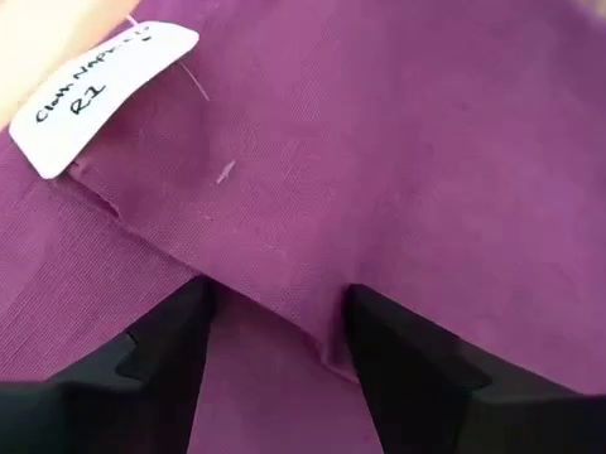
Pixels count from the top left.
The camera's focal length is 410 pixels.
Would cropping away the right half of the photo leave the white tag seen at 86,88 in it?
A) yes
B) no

A

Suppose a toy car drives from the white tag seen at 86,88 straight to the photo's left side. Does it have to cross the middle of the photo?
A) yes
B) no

B

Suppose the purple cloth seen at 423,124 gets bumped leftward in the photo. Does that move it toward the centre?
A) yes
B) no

A

